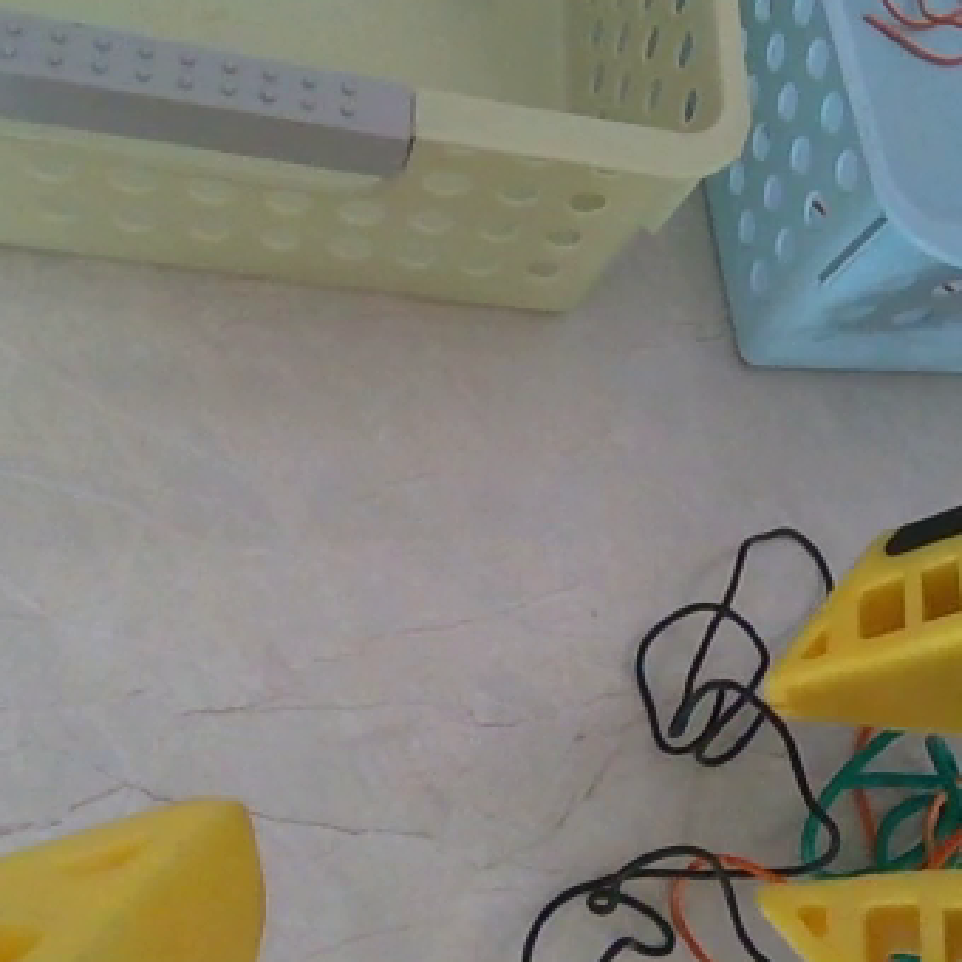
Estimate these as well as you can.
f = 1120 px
(1) If the robot picked up the blue basket near [943, 290], which horizontal direction would it need to carry it to reach the green basket near [572, 151]?
Solution: left
(2) do the fingertips undershoot the blue basket near [943, 290] when the gripper goes 40cm forward?
Solution: no
